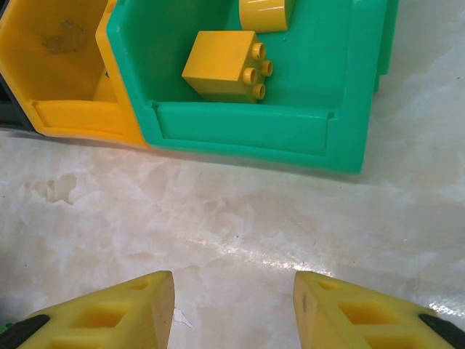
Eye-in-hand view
Operator: How close are the fingertips to the green container seen at (247, 131), distance-wise? Report lengths in centimeters.
Robot: 7.3
